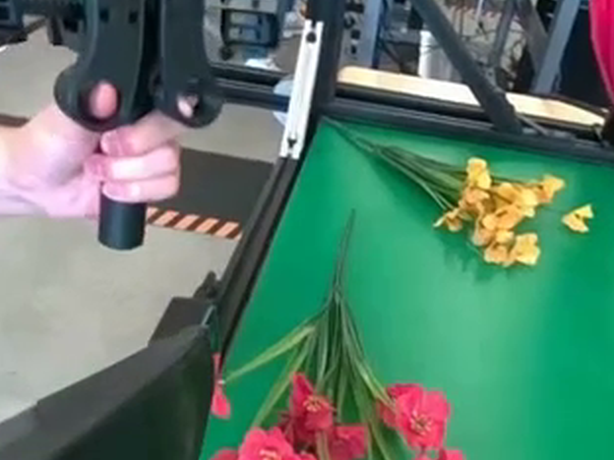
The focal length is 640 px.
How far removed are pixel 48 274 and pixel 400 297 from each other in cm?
153.3

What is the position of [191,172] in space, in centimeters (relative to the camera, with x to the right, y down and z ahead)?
(-40.6, -20.6, 235.2)

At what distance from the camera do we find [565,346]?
18.11 inches

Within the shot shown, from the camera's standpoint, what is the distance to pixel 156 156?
1.146ft

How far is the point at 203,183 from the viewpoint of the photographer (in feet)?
7.514

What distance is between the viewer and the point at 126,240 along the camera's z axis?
37.1 cm

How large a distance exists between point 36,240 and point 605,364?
180.2cm

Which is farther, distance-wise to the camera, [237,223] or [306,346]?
[237,223]

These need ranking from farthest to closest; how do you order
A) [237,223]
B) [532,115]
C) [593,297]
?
[237,223] > [532,115] > [593,297]

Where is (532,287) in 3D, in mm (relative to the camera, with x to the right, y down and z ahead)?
(188, 48, 518)

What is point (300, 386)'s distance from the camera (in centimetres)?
36.2

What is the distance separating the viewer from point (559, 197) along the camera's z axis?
0.652 metres

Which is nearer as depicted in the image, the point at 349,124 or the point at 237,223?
the point at 349,124

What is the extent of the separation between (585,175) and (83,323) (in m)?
1.330

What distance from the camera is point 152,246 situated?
1.953 metres

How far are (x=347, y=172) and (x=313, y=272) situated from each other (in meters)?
0.174

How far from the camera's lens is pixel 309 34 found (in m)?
0.699

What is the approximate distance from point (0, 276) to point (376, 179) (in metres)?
1.463

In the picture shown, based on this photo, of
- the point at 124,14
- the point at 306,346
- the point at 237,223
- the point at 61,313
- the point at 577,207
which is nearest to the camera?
the point at 124,14

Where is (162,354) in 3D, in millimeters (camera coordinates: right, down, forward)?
(-20, 17, 90)

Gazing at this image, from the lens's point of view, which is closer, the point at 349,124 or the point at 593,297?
the point at 593,297

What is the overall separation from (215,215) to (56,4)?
5.988ft

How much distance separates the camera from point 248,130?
2.678 metres
